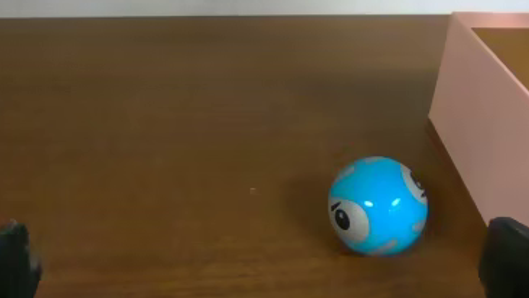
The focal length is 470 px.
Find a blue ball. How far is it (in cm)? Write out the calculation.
Pixel: (379, 203)
Endpoints: (328, 206), (427, 206)
Size in pixels = 427 - 328 = 99 px
True size ≈ 5.6 cm
Distance = focal length * true size / size in pixels = 470 * 5.6 / 99 = 26.6 cm
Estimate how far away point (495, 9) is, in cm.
63.9
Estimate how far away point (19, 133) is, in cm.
39.8
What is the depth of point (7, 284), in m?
0.085
